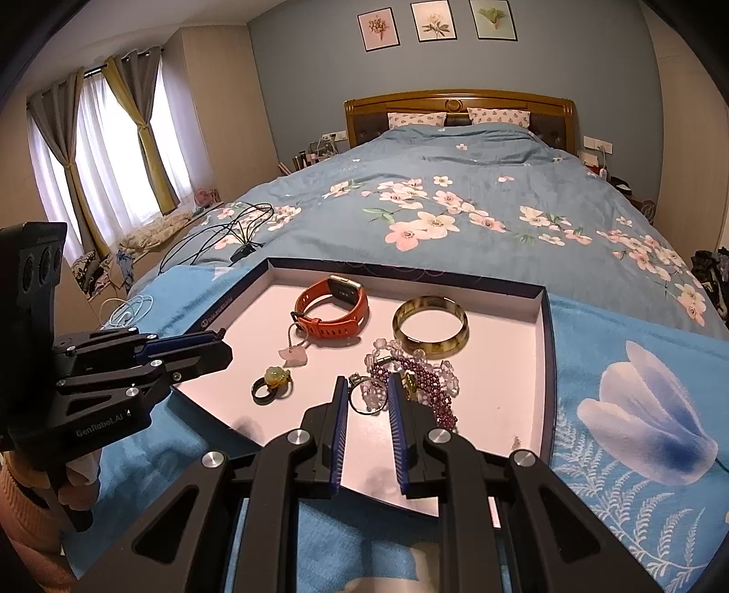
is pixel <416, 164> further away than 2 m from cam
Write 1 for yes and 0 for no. 0
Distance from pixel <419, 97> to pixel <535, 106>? 0.86 m
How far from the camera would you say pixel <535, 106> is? 1.25 m
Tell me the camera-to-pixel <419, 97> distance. 1.60 m
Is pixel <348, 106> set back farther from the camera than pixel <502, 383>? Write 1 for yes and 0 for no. 1
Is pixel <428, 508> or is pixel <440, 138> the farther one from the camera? Pixel <440, 138>
